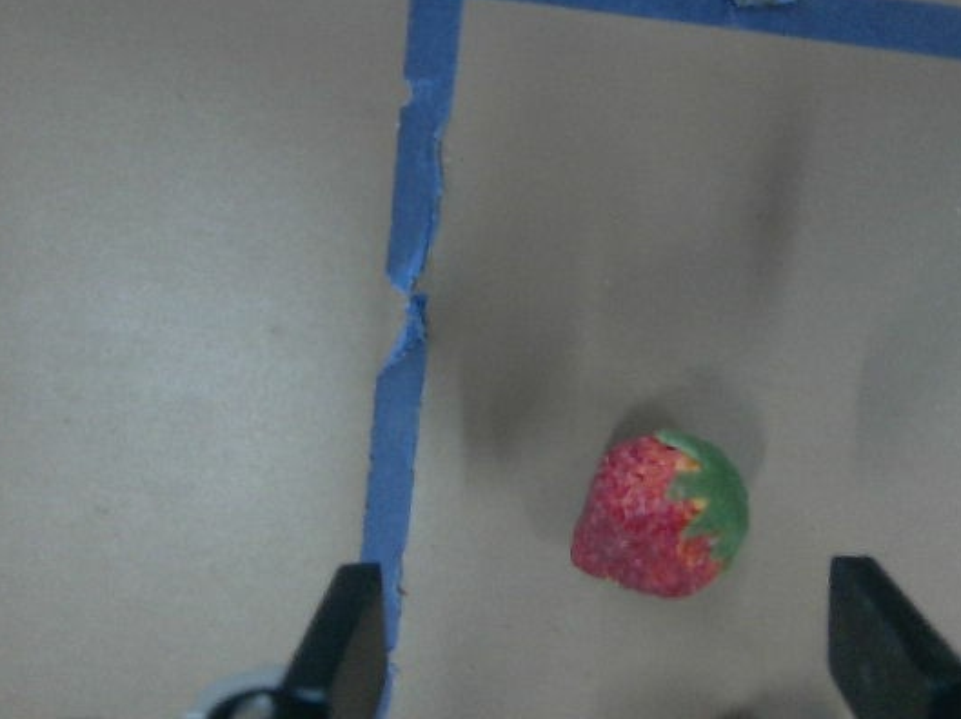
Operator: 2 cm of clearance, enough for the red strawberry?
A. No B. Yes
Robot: A.
